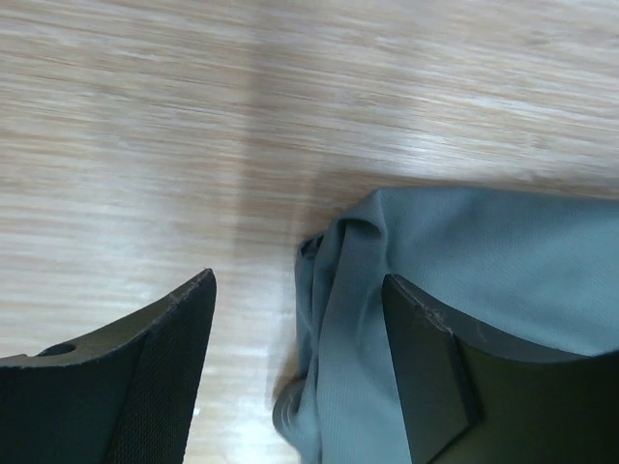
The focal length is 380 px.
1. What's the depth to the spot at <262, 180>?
Somewhere near 16.1 cm.
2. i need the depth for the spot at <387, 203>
Approximately 15.4 cm.
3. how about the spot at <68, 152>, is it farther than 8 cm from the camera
Yes
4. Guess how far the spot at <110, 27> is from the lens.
Maybe 13.7 cm.
